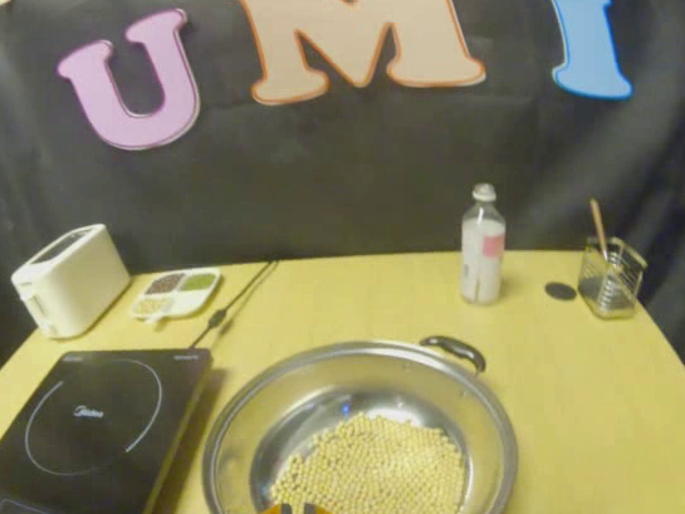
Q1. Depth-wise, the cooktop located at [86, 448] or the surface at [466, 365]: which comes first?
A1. cooktop located at [86, 448]

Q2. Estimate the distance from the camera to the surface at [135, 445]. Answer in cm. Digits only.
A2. 32.7

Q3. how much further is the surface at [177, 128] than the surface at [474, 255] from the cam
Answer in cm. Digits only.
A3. 9.2

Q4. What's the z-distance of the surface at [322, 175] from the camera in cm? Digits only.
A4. 69.6

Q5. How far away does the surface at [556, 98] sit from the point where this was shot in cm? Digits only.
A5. 57.6

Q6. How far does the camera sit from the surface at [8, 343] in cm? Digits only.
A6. 67.0

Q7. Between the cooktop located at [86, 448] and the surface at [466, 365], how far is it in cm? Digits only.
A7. 46.8

